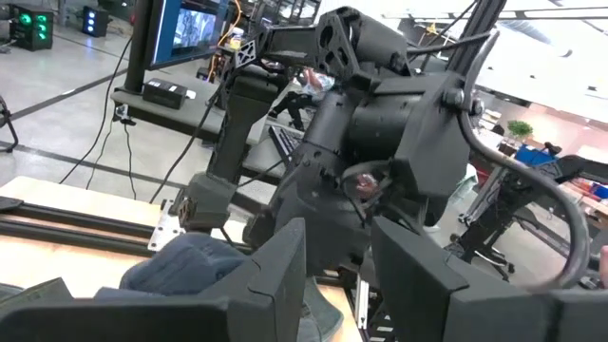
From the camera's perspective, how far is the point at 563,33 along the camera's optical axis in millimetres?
4109

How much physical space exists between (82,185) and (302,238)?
249.5 cm

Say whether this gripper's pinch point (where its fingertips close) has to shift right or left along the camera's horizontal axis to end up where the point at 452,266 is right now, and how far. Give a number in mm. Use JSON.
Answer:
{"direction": "right", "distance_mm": 22}

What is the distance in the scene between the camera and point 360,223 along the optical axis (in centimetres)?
20.8

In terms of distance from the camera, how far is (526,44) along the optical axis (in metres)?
4.44

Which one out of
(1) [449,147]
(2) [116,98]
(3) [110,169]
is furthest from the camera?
(3) [110,169]

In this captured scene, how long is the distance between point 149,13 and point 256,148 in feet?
1.77

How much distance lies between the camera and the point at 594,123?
4156 mm

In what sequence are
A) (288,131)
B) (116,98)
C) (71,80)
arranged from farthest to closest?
(71,80)
(288,131)
(116,98)

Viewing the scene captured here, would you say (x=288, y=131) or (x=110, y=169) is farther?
(x=110, y=169)

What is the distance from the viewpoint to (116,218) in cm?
65.8

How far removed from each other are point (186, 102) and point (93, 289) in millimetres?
725

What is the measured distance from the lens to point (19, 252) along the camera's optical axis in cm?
51.1

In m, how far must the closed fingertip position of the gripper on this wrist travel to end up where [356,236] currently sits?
0.09

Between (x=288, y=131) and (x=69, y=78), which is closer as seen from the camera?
(x=288, y=131)

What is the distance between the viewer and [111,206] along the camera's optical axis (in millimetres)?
686

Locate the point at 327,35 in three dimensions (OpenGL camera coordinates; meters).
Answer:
(0.018, 0.119, -0.262)

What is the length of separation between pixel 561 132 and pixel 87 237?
5618 millimetres

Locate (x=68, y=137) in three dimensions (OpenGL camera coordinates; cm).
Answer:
(-197.4, 30.9, -253.0)

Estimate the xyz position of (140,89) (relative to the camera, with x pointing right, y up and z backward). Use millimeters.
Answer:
(-525, 267, -965)

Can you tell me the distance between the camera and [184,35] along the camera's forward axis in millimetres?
1023

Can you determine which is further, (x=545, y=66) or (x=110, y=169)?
(x=545, y=66)

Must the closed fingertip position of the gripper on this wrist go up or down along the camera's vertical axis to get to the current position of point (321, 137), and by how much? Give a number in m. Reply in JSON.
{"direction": "up", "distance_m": 0.049}

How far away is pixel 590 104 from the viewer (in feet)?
13.70

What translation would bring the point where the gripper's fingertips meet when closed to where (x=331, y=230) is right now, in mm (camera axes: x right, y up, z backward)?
(6, -17, -88)

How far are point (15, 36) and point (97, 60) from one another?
0.88 metres

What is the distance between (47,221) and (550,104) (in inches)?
223.68
